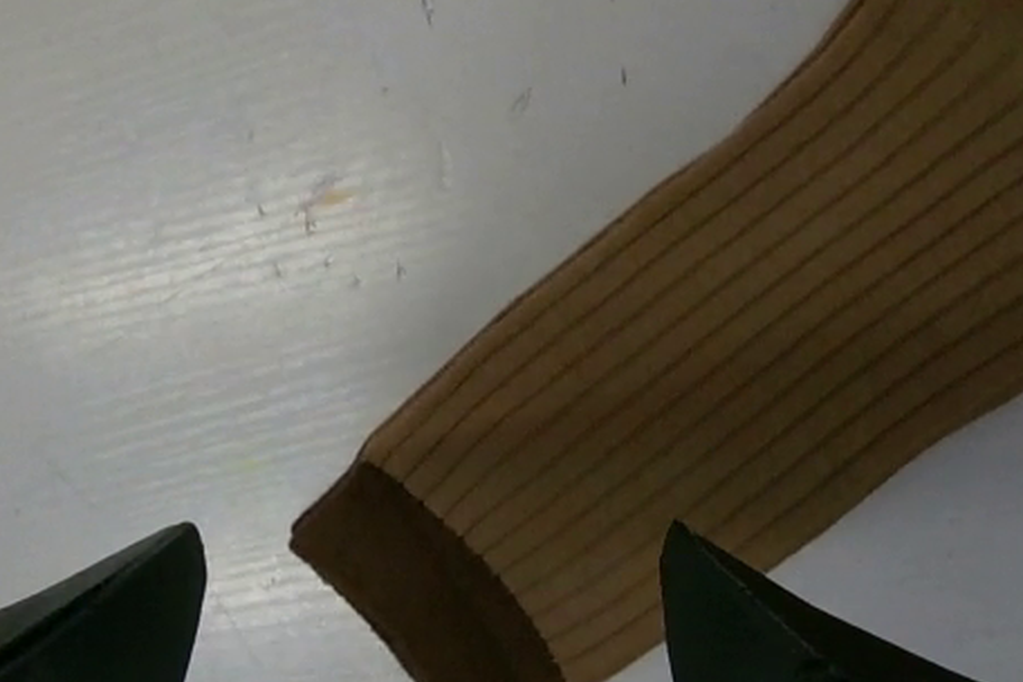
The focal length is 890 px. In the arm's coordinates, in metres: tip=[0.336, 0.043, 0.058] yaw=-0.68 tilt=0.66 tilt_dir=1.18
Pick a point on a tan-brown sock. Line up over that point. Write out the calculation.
Tan-brown sock: pixel (923, 232)
Going straight down, the gripper lands at: (478, 485)
Error right in the picture ≈ 0.082 m
Error up in the picture ≈ 0.052 m
Picture right, in the arm's axes = (cos(yaw), sin(yaw)) = (cos(-0.68), sin(-0.68)) = (0.778, -0.629)
Picture up, in the arm's axes = (-sin(yaw), cos(yaw)) = (0.629, 0.778)
Move = error right · picture right + error up · picture up = 0.082 · (0.778, -0.629) + 0.052 · (0.629, 0.778) = (0.097, -0.011) m
Goal = tip + move = (0.336, 0.043) + (0.097, -0.011) = (0.433, 0.032) m
Length of the move = √(0.097² + (-0.011)²) = 0.098 m
Lined up before moving (within 0.02 m)? 0.098 ≥ 0.02, so no
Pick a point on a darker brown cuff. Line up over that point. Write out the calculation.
Darker brown cuff: pixel (445, 613)
Going straight down, the gripper lands at: (478, 485)
Error right in the picture ≈ -0.008 m
Error up in the picture ≈ -0.031 m
Picture right, in the arm's axes = (cos(yaw), sin(yaw)) = (cos(-0.68), sin(-0.68)) = (0.778, -0.629)
Picture up, in the arm's axes = (-sin(yaw), cos(yaw)) = (0.629, 0.778)
Move = error right · picture right + error up · picture up = -0.008 · (0.778, -0.629) + (-0.031) · (0.629, 0.778) = (-0.026, -0.019) m
Goal = tip + move = (0.336, 0.043) + (-0.026, -0.019) = (0.310, 0.024) m
Length of the move = √((-0.026)² + (-0.019)²) = 0.032 m
Lined up before moving (within 0.02 m)? 0.032 ≥ 0.02, so no
